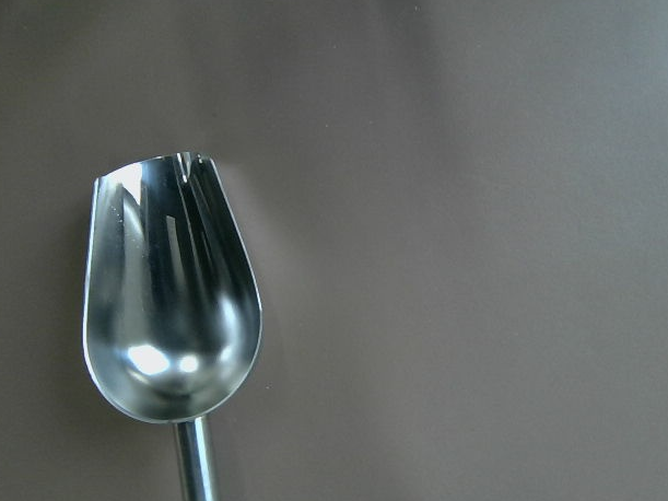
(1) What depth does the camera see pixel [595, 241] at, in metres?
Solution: 0.280
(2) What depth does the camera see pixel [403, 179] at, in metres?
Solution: 0.289
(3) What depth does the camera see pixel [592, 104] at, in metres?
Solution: 0.277
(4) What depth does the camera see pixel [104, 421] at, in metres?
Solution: 0.311
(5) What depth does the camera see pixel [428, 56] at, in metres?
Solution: 0.284
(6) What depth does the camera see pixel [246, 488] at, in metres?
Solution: 0.304
